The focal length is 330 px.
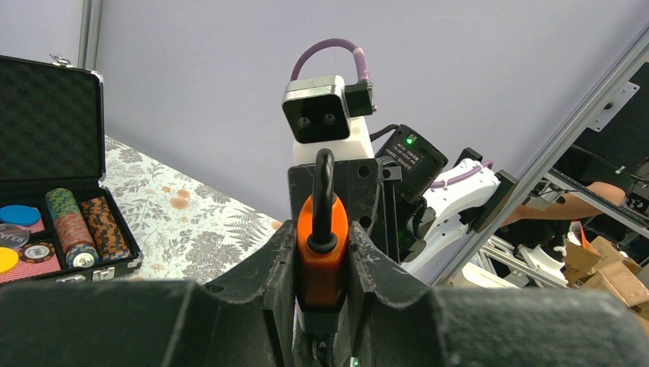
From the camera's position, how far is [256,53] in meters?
0.724

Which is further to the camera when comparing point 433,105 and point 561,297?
point 433,105

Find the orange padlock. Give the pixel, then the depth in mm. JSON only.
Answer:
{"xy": [321, 239], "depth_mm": 117}

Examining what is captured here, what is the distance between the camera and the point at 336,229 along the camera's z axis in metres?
0.126

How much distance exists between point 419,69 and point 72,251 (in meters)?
0.699

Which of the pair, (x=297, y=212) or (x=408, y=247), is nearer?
(x=297, y=212)

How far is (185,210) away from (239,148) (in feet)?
0.653

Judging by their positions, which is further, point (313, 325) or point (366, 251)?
point (313, 325)

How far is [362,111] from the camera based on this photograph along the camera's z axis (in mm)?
228

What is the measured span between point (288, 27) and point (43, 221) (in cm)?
57.5

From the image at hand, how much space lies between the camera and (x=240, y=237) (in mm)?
736

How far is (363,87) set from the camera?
0.718ft

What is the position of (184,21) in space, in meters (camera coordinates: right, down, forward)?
(-0.312, -0.365, 0.721)

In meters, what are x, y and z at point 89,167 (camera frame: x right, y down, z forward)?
(-0.453, -0.038, 0.622)

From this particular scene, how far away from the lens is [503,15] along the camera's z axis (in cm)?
62.5

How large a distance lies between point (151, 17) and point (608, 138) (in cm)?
108.1

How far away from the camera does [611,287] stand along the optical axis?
2614mm

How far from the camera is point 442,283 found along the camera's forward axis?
33.49 inches
